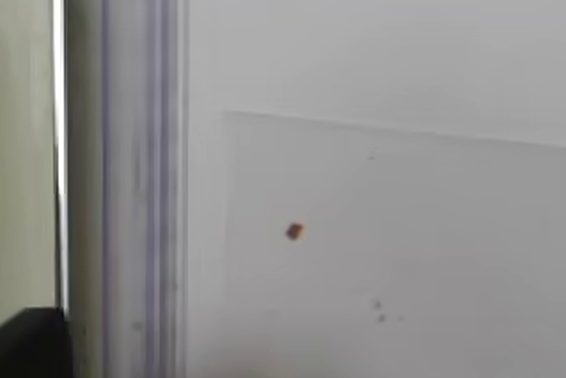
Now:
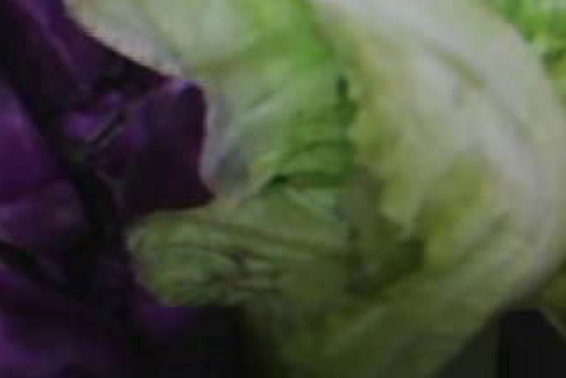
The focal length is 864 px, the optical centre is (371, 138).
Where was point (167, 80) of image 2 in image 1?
out of view
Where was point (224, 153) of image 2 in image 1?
out of view
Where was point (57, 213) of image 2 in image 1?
out of view
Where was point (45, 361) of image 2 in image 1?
out of view
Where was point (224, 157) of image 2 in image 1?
out of view
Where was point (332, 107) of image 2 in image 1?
out of view
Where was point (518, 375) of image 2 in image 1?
on the gripper
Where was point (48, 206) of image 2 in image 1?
out of view
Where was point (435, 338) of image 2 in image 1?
out of view
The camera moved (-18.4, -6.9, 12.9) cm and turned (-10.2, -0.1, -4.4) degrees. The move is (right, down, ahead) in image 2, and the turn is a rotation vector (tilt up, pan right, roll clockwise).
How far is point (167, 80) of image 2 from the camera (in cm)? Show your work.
In image 1: out of view, so can't triangulate
Depth ≈ 11.0 cm
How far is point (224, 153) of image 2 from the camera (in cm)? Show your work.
In image 1: out of view, so can't triangulate
Depth ≈ 11.1 cm
